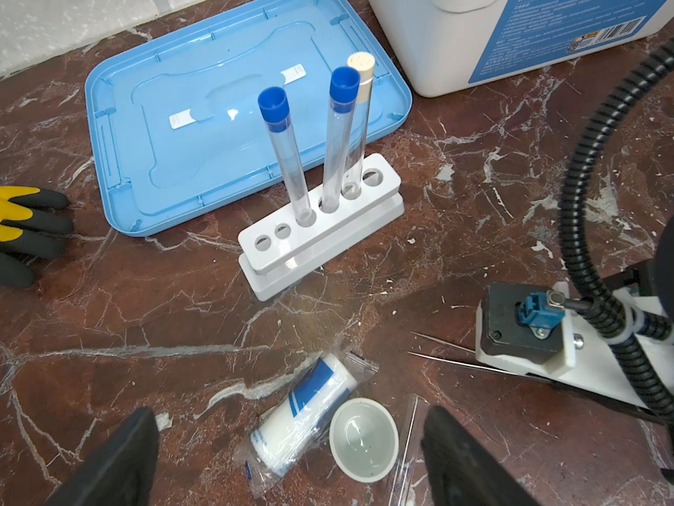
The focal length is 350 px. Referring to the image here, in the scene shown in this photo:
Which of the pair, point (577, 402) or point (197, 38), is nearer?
point (577, 402)

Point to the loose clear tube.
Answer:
(404, 452)

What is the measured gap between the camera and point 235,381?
28.4 centimetres

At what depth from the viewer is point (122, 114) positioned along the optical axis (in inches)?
14.57

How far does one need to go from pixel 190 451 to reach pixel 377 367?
0.158 meters

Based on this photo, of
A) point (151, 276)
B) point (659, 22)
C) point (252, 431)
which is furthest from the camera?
point (659, 22)

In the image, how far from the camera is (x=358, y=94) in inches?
7.82

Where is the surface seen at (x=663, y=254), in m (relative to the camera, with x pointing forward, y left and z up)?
(0.136, -0.111, 0.000)

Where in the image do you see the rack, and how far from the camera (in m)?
(321,238), 0.286 m

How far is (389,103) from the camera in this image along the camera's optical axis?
379mm

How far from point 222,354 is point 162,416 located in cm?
6.5

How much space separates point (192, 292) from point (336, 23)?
348 millimetres

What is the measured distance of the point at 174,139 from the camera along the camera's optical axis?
359 mm

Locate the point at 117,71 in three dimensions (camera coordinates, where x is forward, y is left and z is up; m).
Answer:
(0.394, 0.279, 0.216)

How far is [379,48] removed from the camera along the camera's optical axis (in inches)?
15.43

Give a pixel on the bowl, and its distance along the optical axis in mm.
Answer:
[364, 439], 248 mm

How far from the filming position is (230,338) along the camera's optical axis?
0.970ft

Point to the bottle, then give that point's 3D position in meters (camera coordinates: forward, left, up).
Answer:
[306, 404], at (0.251, 0.023, -0.100)

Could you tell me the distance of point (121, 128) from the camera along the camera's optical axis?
363mm

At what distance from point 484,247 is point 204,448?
0.282 meters
